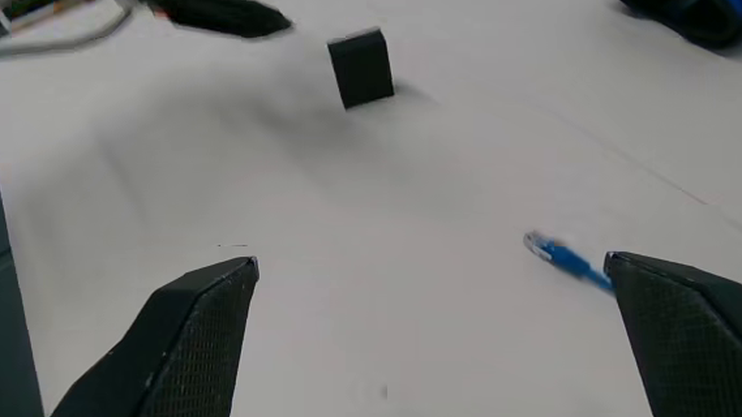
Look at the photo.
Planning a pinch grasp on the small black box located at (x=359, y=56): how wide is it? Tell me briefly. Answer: About 4.4 centimeters, judging by the image.
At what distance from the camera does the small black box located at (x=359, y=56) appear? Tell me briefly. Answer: Its depth is about 39.3 centimeters.
